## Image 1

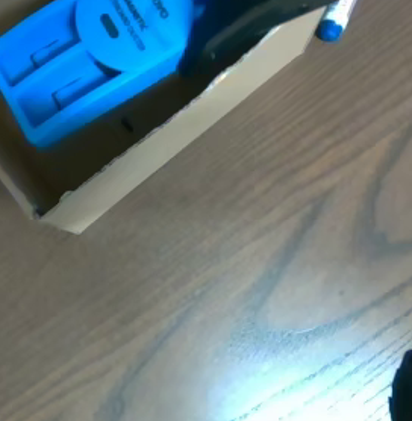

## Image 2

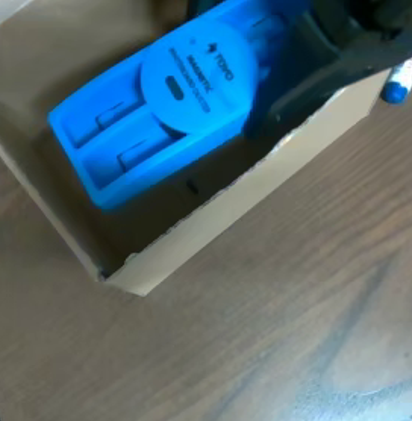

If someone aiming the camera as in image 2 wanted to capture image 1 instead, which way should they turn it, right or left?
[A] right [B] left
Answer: A
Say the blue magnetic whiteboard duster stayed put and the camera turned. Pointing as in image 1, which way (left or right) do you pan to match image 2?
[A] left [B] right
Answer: A
